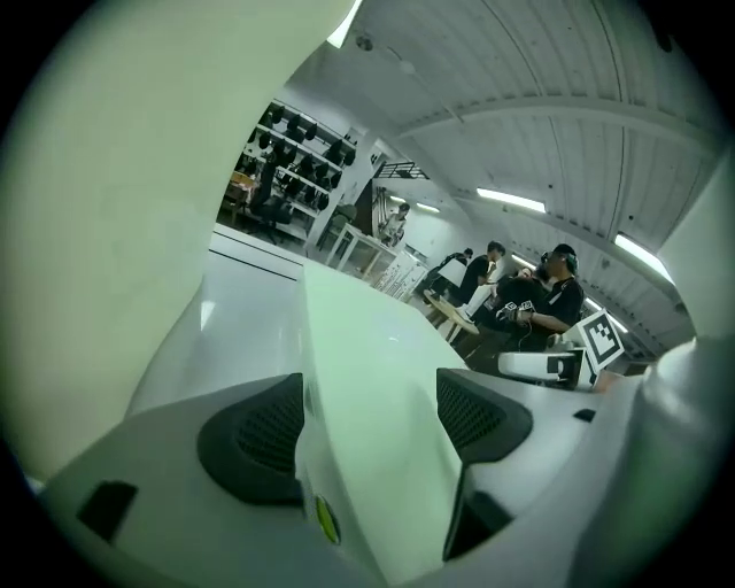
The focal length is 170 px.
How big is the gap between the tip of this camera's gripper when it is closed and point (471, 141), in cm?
329.5

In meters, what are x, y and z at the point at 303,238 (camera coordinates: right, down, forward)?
(-1.130, -0.883, 2.801)

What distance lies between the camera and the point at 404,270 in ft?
1.43

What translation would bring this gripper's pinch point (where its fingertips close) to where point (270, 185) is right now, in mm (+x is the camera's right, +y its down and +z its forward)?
(-1369, -1486, 1872)

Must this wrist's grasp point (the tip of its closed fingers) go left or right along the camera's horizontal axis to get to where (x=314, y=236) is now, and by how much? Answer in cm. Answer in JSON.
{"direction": "left", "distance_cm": 104.3}

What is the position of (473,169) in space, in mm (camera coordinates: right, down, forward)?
(1914, -2227, 2545)

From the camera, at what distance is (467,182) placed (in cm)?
307.6

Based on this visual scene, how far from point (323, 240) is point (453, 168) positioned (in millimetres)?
3075

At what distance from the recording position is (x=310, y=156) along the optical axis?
208.1cm

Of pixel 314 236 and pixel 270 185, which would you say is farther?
pixel 314 236

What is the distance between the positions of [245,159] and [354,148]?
1610 mm

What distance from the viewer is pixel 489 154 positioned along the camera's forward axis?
6.278 feet

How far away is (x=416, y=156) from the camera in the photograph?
3062mm

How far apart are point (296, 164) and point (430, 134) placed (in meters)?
2.32

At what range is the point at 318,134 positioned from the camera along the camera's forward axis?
208.1cm

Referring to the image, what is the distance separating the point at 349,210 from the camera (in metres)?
3.47

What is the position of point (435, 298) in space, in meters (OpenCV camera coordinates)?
(0.560, 0.070, 1.423)

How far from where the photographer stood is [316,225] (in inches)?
111.79

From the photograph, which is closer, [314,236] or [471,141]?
[471,141]

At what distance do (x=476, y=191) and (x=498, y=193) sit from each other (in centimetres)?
138.6

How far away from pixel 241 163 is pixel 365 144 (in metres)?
2.14

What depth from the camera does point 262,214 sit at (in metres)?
1.99

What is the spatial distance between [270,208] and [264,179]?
386 mm
